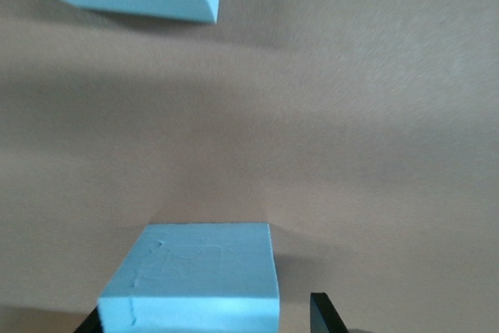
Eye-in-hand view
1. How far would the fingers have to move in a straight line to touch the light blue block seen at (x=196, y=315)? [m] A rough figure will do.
Around 0.07 m.
